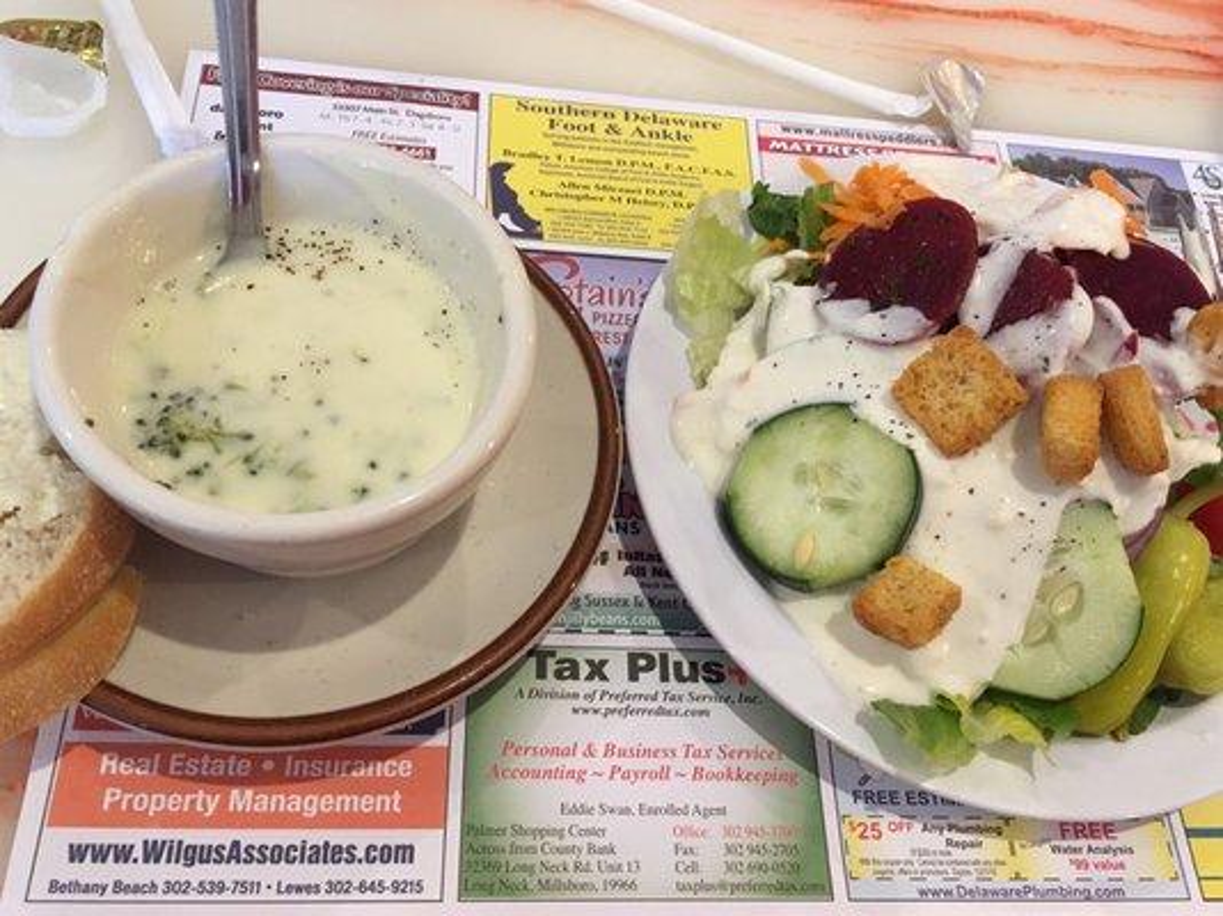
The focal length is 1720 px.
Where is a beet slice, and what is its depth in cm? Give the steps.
Pixel: (910, 259)
Opposite edges: (823, 280), (974, 243)
Size in the image = sqrt((974 - 823)^2 + (280 - 243)^2) = 155 px
Real size ≈ 3.8 cm
Distance = focal length * real size / size in the image = 1720 * 3.8 / 155 = 42.2 cm
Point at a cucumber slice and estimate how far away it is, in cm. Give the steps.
Pixel: (821, 498)
Opposite edges: (724, 516), (919, 477)
Size in the image = sqrt((919 - 724)^2 + (516 - 477)^2) = 199 px
Real size ≈ 4.7 cm
Distance = focal length * real size / size in the image = 1720 * 4.7 / 199 = 40.6 cm
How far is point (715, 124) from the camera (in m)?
0.517
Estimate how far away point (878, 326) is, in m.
0.422
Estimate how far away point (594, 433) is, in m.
0.395
